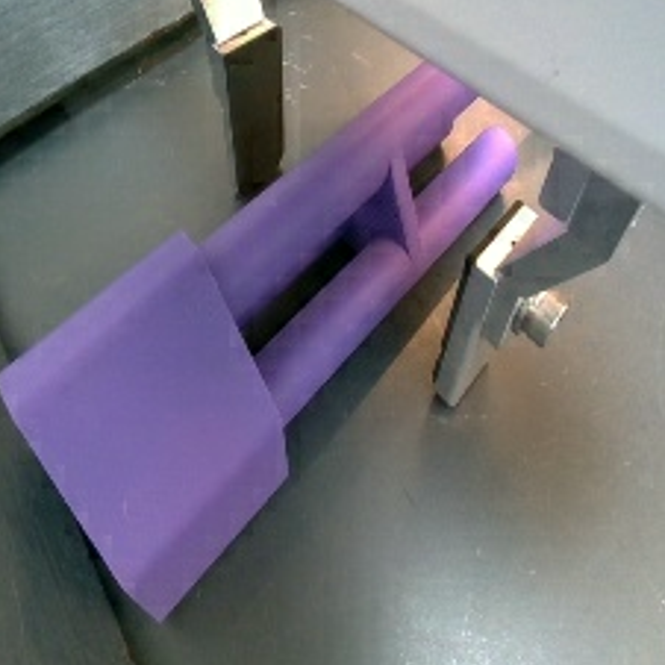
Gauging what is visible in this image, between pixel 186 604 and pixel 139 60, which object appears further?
pixel 139 60

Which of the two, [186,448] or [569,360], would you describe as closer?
[186,448]

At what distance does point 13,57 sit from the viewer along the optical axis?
176 mm

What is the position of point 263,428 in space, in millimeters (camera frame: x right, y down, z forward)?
(-15, 16, 99)

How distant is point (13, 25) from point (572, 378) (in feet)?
0.727

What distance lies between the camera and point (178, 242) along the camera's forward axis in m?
0.092

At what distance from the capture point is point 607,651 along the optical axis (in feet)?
0.341

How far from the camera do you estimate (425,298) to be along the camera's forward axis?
5.81 inches

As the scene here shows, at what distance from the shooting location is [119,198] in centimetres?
17.0

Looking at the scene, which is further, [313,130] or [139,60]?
[139,60]

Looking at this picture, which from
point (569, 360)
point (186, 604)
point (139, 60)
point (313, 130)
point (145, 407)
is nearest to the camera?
point (145, 407)

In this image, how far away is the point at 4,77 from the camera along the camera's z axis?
0.175 meters

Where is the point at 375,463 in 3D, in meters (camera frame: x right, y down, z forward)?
(0.011, 0.027, 0.124)

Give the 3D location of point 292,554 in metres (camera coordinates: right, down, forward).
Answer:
(-0.010, 0.042, 0.114)

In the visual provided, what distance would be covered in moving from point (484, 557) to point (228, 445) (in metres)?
0.066

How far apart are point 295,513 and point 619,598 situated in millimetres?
79

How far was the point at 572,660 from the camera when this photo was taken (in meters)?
0.103

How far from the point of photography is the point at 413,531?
11.6 cm

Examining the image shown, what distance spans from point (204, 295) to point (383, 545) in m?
0.064

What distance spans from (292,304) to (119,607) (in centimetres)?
8.0

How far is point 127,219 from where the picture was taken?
165mm

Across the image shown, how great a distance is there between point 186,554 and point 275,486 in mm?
25

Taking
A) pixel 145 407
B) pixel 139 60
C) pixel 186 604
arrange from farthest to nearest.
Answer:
pixel 139 60, pixel 186 604, pixel 145 407
